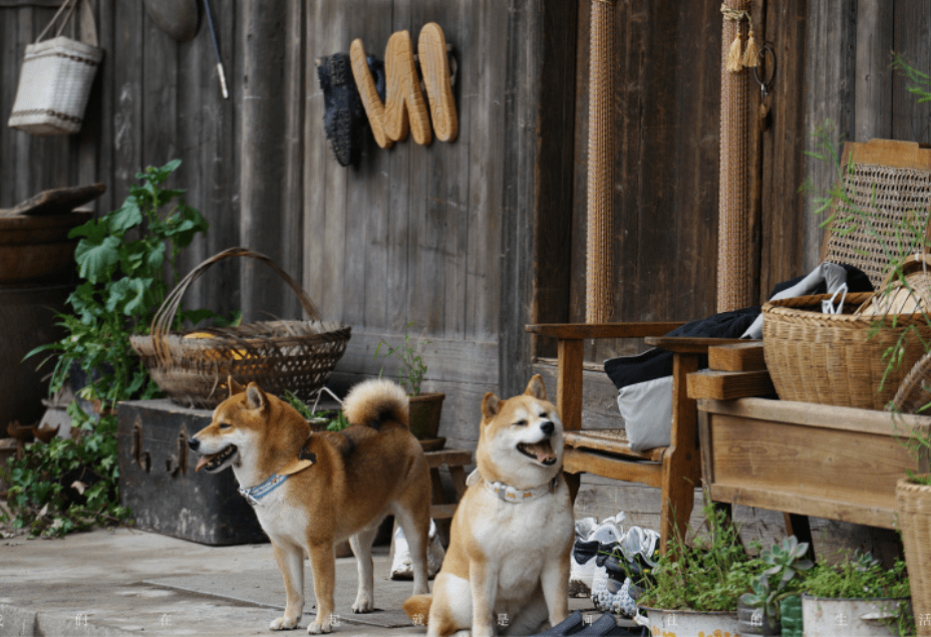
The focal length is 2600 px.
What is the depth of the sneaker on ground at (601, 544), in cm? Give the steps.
Endpoints: (595, 517), (587, 596)
True size ~ 25.1 cm
Size in pixels = sqrt((595 - 587)**2 + (596 - 517)**2) = 79 px
Depth = focal length * true size / size in pixels = 2600 * 25.1 / 79 = 826.1 cm
